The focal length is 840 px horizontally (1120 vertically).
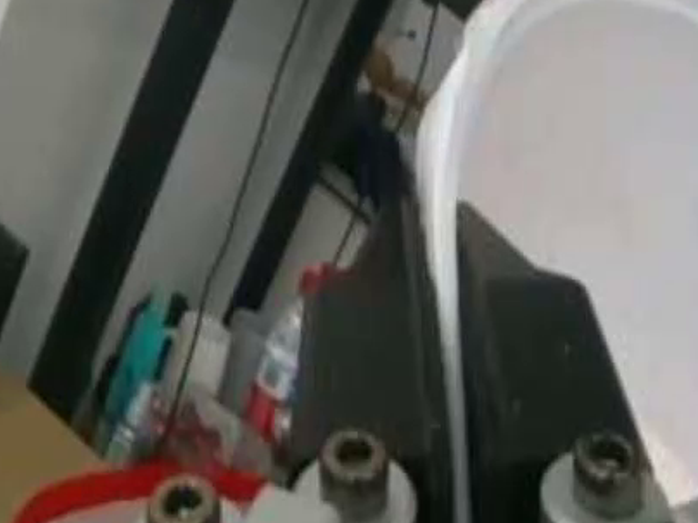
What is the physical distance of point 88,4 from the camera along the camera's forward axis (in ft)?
2.621

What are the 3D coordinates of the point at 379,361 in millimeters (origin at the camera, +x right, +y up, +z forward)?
(4, -9, 104)

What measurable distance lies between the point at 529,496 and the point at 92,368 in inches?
34.76

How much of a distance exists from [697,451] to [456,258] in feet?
0.418

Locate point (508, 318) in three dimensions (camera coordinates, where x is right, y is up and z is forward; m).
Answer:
(0.021, -0.005, 0.108)

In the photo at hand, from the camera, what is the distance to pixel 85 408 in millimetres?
963

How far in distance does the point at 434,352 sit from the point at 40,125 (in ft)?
2.572

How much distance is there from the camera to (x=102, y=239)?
33.50 inches

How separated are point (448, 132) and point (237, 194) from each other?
1038 millimetres

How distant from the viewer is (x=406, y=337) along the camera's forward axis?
10.7 centimetres

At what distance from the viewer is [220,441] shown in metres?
1.046

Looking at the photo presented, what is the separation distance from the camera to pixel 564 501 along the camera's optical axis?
0.282ft

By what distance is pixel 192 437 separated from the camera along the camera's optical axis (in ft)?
3.407

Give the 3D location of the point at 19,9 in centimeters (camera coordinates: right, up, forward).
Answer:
(-28.2, 16.3, 72.6)

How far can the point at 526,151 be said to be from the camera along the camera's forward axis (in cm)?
18.7

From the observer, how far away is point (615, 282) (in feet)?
0.687

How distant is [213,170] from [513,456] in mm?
976
